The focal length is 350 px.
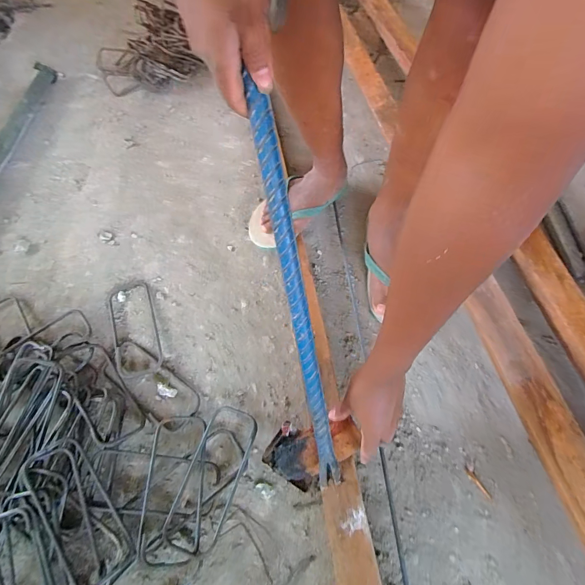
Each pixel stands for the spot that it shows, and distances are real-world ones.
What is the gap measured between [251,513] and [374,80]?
97.5 cm

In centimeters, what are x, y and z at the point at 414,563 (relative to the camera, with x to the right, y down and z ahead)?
(17.4, 38.7, 49.6)

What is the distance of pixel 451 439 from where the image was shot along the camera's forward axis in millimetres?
569

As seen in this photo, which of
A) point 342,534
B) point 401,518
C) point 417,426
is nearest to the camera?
point 342,534

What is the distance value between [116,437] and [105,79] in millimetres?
1039

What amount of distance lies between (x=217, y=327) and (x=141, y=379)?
0.538 feet

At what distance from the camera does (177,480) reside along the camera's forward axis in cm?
56.1

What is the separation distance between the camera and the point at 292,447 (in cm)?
50.3

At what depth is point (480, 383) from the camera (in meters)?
0.607

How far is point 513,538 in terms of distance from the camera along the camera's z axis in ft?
1.643

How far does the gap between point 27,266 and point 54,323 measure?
0.578ft

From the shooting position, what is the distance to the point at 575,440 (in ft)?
1.536

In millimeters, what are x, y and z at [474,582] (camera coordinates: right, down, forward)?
(254, 403, 483)

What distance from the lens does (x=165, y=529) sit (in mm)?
497

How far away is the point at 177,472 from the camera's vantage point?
564 mm

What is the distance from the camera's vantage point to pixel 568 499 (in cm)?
45.4

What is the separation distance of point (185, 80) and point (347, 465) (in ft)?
3.696

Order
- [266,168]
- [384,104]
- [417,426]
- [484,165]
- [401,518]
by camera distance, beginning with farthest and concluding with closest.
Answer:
[384,104] → [417,426] → [401,518] → [266,168] → [484,165]

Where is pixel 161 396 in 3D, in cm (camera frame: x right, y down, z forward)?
(-23.3, 18.6, 61.9)

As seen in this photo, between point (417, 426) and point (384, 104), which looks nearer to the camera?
point (417, 426)

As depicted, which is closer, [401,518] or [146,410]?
[401,518]

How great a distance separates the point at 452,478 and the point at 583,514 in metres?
0.159

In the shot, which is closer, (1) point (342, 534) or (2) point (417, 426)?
(1) point (342, 534)
